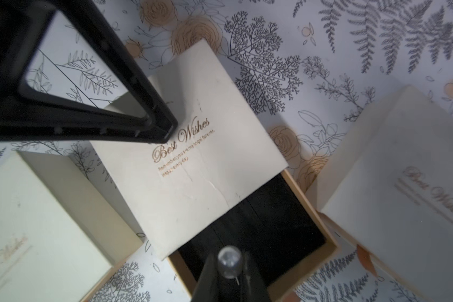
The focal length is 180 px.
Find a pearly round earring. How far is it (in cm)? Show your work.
Location: (229, 262)
Edge pixels: (217, 265), (242, 265)
Apparent size = 242 − 217 = 25 px
True size ≈ 1.2 cm
Distance = focal length × true size / apparent size = 180 × 1.2 / 25 = 8.6 cm
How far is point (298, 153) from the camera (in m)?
0.144
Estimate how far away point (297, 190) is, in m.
0.111
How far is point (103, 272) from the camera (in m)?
0.105
